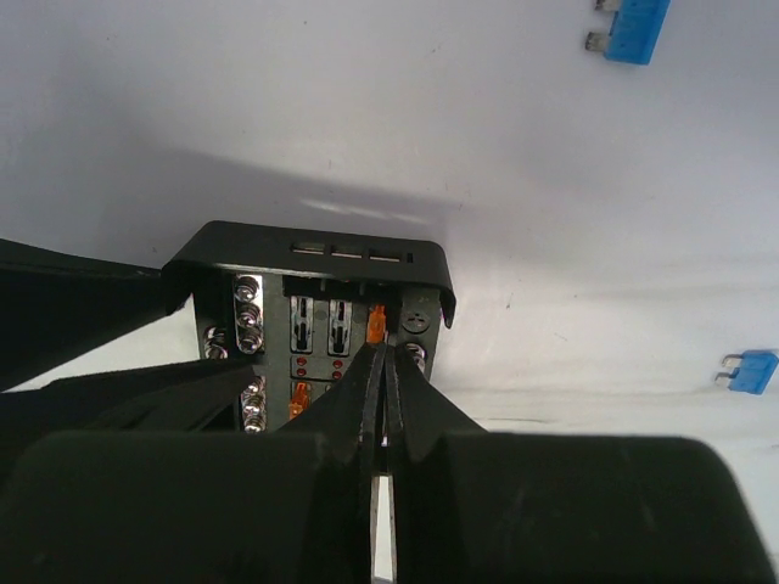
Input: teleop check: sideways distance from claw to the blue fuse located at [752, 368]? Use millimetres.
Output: 152 to the right
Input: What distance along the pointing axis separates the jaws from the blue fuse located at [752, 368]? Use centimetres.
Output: 1.9
